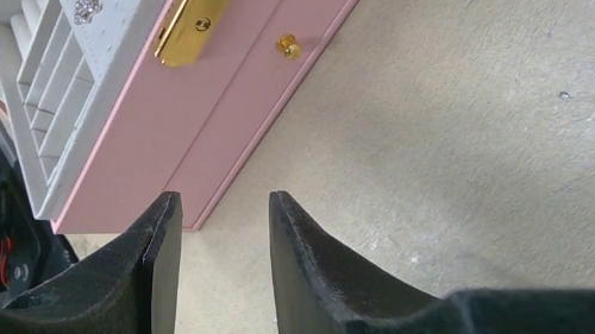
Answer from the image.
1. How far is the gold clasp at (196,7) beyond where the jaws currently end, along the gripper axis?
About 2.3 in.
